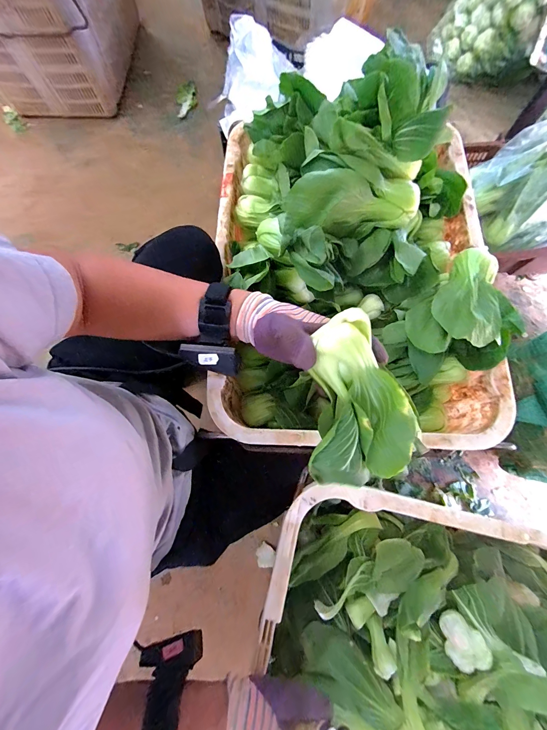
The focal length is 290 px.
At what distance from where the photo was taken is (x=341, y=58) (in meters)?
0.900

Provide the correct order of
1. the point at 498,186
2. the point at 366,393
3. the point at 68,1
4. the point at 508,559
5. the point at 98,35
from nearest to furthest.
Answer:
the point at 366,393
the point at 508,559
the point at 498,186
the point at 68,1
the point at 98,35

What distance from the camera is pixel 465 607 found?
1.315ft

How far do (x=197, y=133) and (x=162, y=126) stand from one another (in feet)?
0.436

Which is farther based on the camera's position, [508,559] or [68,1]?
[68,1]

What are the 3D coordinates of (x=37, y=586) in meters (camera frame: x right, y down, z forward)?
(-0.142, 0.133, 0.173)

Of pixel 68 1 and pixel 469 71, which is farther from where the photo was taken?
pixel 469 71

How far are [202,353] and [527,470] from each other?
0.787 metres

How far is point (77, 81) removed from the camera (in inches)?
38.08

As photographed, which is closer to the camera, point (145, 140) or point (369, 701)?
point (369, 701)

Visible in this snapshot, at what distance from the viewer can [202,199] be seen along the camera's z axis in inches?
40.38

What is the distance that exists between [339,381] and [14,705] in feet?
0.948

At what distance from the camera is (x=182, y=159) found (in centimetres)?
105.2

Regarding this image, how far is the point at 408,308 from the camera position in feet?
1.581

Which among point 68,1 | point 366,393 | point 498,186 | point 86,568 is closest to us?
point 86,568

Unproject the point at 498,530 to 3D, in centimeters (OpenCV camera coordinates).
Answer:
(30.4, 22.4, 38.8)

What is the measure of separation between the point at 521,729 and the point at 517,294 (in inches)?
37.50

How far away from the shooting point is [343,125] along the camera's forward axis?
0.395 metres

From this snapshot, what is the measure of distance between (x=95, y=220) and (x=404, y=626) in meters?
1.372

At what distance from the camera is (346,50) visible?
88.1 centimetres

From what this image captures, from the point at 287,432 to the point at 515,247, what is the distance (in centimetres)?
69.9

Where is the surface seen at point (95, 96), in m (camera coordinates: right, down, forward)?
(-0.634, -0.953, 1.022)

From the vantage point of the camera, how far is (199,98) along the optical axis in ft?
3.662
